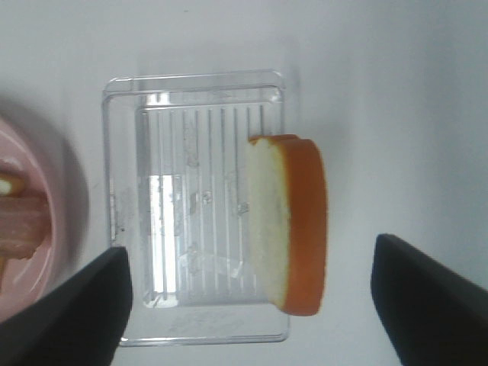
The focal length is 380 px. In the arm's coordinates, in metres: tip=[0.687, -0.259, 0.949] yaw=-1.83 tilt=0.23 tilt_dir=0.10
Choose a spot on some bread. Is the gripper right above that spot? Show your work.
Bread: at (285, 169)
Going straight down, the gripper lands at: (256, 185)
Gap right in the image ~ 0.016 m
Gap up in the image ~ 0.020 m
Image right, in the arm's axes = (cos(yaw), sin(yaw)) = (cos(-1.83), sin(-1.83)) = (-0.256, -0.967)
Image up, in the arm's axes = (-sin(yaw), cos(yaw)) = (0.967, -0.256)
Move = gap right * image right + gap up * image up = 0.016 * (-0.256, -0.967) + 0.020 * (0.967, -0.256) = (0.015, -0.021) m
Goal = tip + move = (0.687, -0.259) + (0.015, -0.021) = (0.702, -0.280) m
Distance to move = sqrt(0.015**2 + (-0.021)**2) = 0.026 m
Lined up (within 0.02 m)? 0.026 >= 0.02, so no
